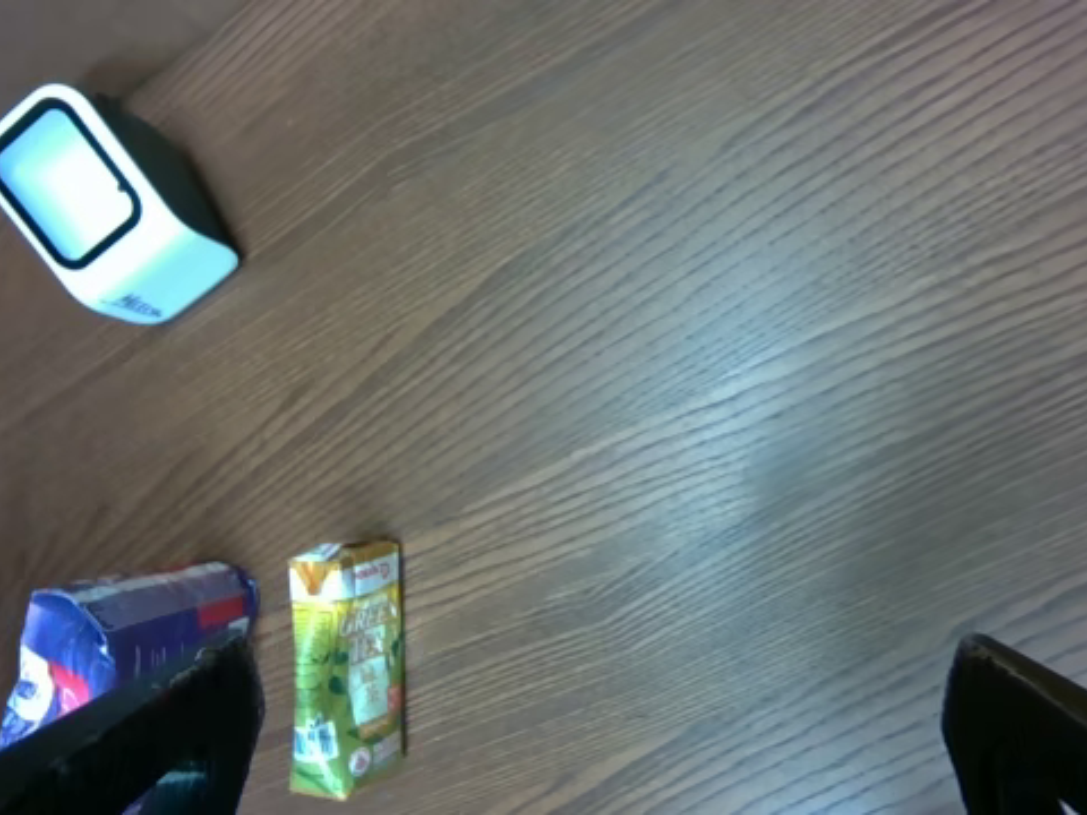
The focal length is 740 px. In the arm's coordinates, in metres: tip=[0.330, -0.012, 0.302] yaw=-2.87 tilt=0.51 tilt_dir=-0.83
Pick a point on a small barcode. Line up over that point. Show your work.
Small barcode: pixel (315, 739)
Where the gripper would land: (742, 480)
Gap right in the image ≈ -0.220 m
Gap up in the image ≈ -0.139 m
Image right, in the arm's axes = (cos(yaw), sin(yaw)) = (cos(-2.87), sin(-2.87)) = (-0.963, -0.268)
Image up, in the arm's axes = (-sin(yaw), cos(yaw)) = (0.268, -0.963)
Move = gap right × image right + gap up × image up = -0.220 × (-0.963, -0.268) + (-0.139) × (0.268, -0.963) = (0.175, 0.193) m
New position = tip + move = (0.330, -0.012) + (0.175, 0.193) = (0.505, 0.181) m
Length of the move = √(0.175² + 0.193²) = 0.261 m
Already lined up (within 0.02 m)? 0.261 ≥ 0.02, so no
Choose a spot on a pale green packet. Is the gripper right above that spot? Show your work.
Pale green packet: pixel (345, 573)
Where the gripper would land: (742, 480)
Gap right in the image ≈ -0.211 m
Gap up in the image ≈ -0.052 m
Image right, in the arm's axes = (cos(yaw), sin(yaw)) = (cos(-2.87), sin(-2.87)) = (-0.963, -0.268)
Image up, in the arm's axes = (-sin(yaw), cos(yaw)) = (0.268, -0.963)
Move = gap right × image right + gap up × image up = -0.211 × (-0.963, -0.268) + (-0.052) × (0.268, -0.963) = (0.189, 0.107) m
New position = tip + move = (0.330, -0.012) + (0.189, 0.107) = (0.519, 0.095) m
Length of the move = √(0.189² + 0.107²) = 0.217 m
Lined up (within 0.02 m)? 0.217 ≥ 0.02, so no
